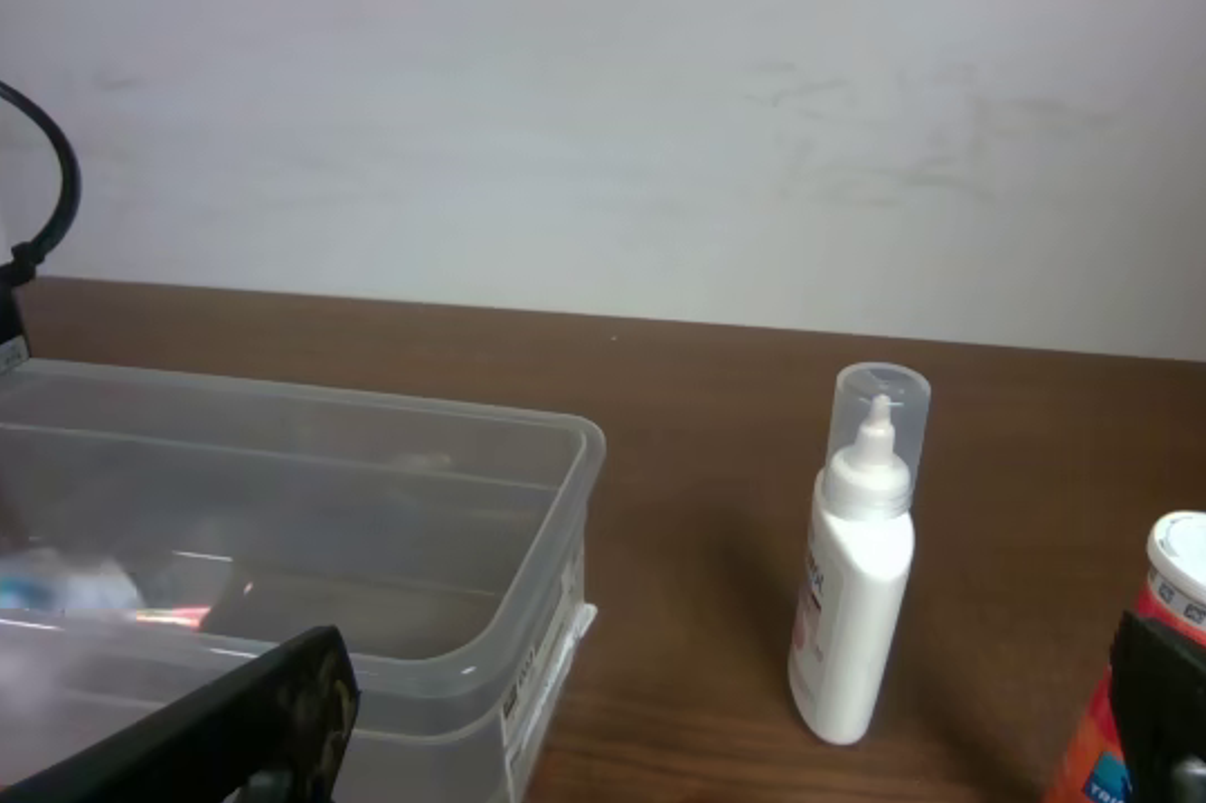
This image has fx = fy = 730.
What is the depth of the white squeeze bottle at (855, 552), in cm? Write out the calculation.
Actual size ≈ 3.4 cm
Opposite edges: (809, 545), (911, 561)
Size in pixels = √((911 - 809)² + (561 - 545)²) = 103 px
Depth = focal length · actual size / size in pixels = 730 · 3.4 / 103 = 24.1 cm
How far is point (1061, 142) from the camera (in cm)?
53.8
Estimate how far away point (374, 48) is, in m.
0.551
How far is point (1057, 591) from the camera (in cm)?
35.8
